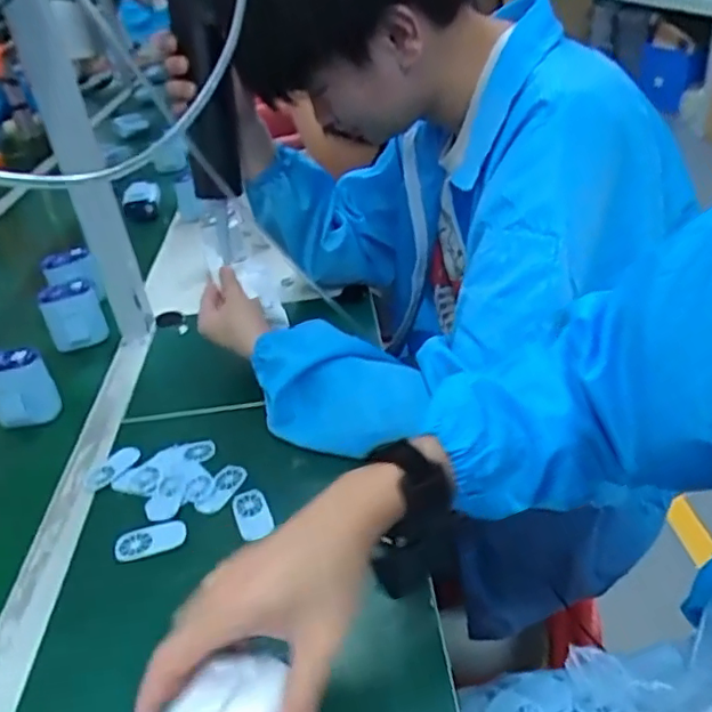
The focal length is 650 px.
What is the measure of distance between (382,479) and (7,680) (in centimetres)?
32.0

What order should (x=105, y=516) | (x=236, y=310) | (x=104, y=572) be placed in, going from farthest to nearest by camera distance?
(x=236, y=310) > (x=105, y=516) > (x=104, y=572)

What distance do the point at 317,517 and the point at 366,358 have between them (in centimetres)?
28.5

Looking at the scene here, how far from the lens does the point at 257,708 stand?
0.366 m

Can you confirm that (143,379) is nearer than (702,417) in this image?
No

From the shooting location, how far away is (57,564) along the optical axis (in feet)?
1.798

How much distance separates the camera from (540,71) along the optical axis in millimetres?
589

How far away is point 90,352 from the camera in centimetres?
93.2

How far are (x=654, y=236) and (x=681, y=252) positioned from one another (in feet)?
0.821

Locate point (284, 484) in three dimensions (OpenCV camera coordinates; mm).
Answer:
(-66, 120, 608)

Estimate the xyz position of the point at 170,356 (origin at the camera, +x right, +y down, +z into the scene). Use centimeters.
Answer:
(-24.3, 0.1, 85.4)

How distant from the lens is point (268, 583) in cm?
36.9

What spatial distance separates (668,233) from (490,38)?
306mm

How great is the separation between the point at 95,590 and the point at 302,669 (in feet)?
0.824

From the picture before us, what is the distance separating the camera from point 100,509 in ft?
1.990

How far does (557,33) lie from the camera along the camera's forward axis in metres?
0.610

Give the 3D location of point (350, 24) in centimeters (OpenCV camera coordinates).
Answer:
(-0.5, -35.0, 68.8)

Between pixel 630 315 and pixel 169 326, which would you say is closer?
pixel 630 315

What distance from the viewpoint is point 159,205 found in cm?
134.7

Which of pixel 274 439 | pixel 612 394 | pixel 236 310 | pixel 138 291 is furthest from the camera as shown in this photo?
pixel 138 291

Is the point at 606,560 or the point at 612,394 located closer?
the point at 612,394

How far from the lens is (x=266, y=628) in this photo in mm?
365

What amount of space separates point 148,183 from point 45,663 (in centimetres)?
95.7
